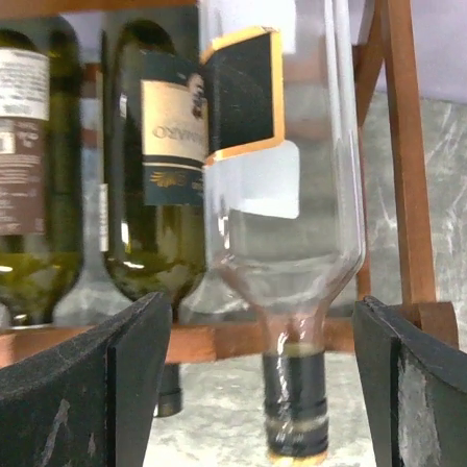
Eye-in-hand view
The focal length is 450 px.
<question>In this image, would the bottle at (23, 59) be right or left of the rack at (201, 343)?</question>
<answer>left</answer>
<question>would the rack at (201, 343) travel farther from the camera or closer to it on its way to the bottle?</question>
<answer>farther</answer>
<question>If someone slid the bottle over to the rack at (201, 343), would it travel up or down in the frame?</question>
<answer>down</answer>
